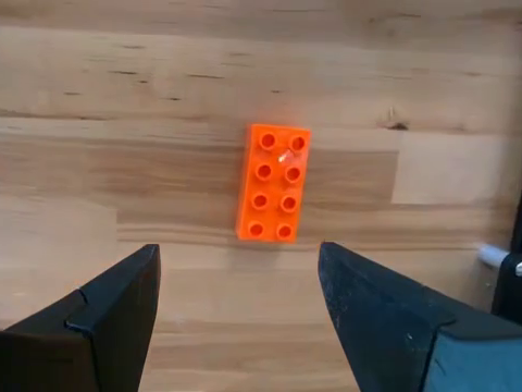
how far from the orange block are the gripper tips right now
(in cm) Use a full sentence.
The straight-line distance between the gripper tips and the orange block is 8.9 centimeters.
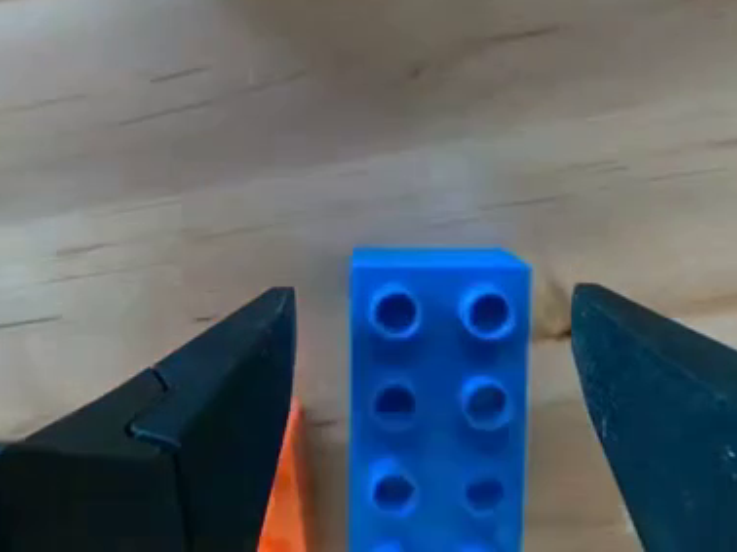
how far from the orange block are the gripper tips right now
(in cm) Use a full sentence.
The straight-line distance between the gripper tips and the orange block is 4.9 centimeters.
